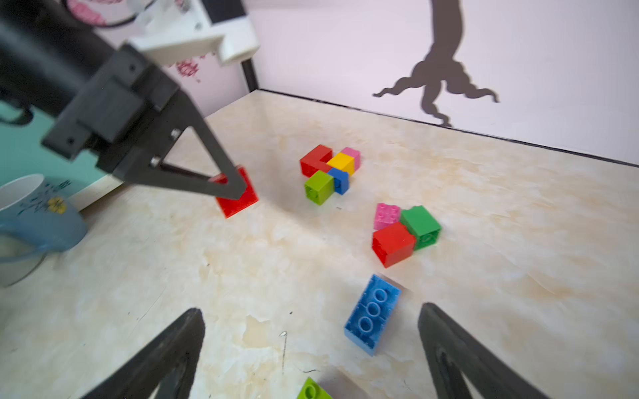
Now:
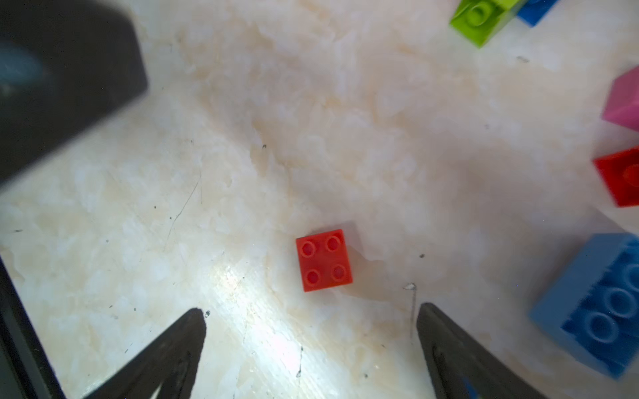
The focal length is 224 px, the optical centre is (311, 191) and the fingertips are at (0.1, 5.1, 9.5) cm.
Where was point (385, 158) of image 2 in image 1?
[273, 261]
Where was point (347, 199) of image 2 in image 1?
[251, 287]
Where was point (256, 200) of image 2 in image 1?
[197, 297]
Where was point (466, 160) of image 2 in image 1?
[314, 256]
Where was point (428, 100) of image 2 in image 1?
[296, 230]
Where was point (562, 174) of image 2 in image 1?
[359, 256]
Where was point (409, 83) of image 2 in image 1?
[287, 224]
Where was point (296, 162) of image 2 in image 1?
[225, 271]
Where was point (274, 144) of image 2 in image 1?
[214, 263]
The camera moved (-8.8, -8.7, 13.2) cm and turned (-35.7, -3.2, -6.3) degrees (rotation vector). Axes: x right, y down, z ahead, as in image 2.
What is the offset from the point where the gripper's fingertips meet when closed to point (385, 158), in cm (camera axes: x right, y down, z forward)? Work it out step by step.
In image 1: (273, 261)
Lens distortion: small
Without the rotation = (273, 261) rotated by (35.7, 3.2, 6.3) degrees = (286, 113)
Parallax in x = 286 - 385 = -99 px
Pixels from centre = 286 - 311 = -25 px
Depth = (focal length * move right - pixels from centre * move ahead) / parallax = (224 * (-8.8) - (-25) * 13.2) / (-99) = (-1971.2 - (-330)) / (-99) = -1641.2 / (-99) = 16.6 cm
Right of the camera = (x - centre x) * depth / focal length = (385 - 311) * 16.6 / 224 = 5.5 cm
Down from the camera = (y - centre y) * depth / focal length = (158 - 191) * 16.6 / 224 = -2.4 cm
Offset = (right, down, depth) - fingertips = (5.5, -2.4, 16.6) - (0.1, 5.1, 9.5) = (5.4, -7.5, 7.1) cm
Is that point where the fingertips would close? no
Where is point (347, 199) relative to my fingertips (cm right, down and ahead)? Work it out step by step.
In image 1: (251, 287)
Lens distortion: small
Without the rotation = (251, 287) rotated by (35.7, 3.2, 6.3) degrees = (265, 135)
Parallax in x = 265 - 347 = -82 px
Pixels from centre = 265 - 311 = -46 px
Depth = (focal length * move right - pixels from centre * move ahead) / parallax = (224 * (-8.8) - (-46) * 13.2) / (-82) = (-1971.2 - (-607.2)) / (-82) = -1364 / (-82) = 16.6 cm
Right of the camera = (x - centre x) * depth / focal length = (347 - 311) * 16.6 / 224 = 2.7 cm
Down from the camera = (y - centre y) * depth / focal length = (199 - 191) * 16.6 / 224 = 0.6 cm
Offset = (right, down, depth) - fingertips = (2.7, 0.6, 16.6) - (0.1, 5.1, 9.5) = (2.6, -4.5, 7.1) cm
Is that point where the fingertips would close? no
